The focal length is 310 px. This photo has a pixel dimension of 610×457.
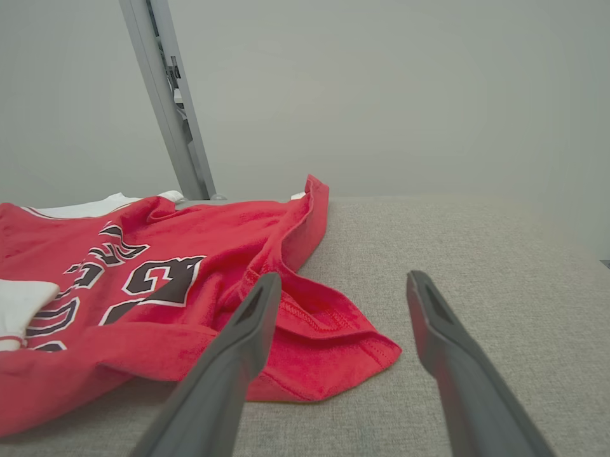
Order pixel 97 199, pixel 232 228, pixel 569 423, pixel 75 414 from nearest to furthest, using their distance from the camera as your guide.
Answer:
1. pixel 569 423
2. pixel 75 414
3. pixel 232 228
4. pixel 97 199

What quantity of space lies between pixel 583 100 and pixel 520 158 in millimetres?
136

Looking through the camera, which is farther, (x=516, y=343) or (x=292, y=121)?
(x=292, y=121)

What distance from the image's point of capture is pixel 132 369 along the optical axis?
13.4cm

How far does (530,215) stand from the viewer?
33.5cm

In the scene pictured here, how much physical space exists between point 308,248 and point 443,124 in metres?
0.459

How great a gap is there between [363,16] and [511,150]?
0.361m

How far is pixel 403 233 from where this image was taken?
294mm

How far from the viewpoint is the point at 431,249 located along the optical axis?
0.882 feet

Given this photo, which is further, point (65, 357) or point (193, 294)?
point (193, 294)

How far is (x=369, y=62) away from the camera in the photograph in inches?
21.19

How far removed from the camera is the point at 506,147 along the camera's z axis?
574mm

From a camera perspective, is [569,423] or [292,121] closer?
[569,423]

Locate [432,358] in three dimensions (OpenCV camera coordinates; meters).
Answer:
(0.033, 0.034, 0.076)

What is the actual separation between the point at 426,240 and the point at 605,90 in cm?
53.2

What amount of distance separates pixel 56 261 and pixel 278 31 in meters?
0.462

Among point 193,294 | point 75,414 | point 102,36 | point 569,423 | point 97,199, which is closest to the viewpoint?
point 569,423

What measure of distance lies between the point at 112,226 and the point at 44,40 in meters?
0.504

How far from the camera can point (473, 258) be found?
25.5cm

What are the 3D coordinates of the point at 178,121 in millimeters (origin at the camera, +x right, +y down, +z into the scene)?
(-236, -200, 633)

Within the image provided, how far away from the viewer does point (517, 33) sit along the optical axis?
1.585 feet

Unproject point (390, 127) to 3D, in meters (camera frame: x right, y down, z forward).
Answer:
(0.159, -0.188, 0.587)

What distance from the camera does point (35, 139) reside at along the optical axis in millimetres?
664
